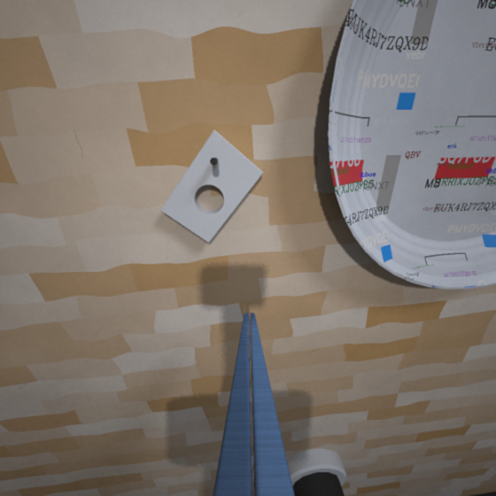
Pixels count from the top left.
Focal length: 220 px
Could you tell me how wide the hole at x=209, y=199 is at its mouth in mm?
20
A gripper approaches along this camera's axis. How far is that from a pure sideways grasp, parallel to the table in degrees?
67
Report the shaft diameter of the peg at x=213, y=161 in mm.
4
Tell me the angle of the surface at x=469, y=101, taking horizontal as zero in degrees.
0
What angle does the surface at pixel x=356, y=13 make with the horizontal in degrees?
43
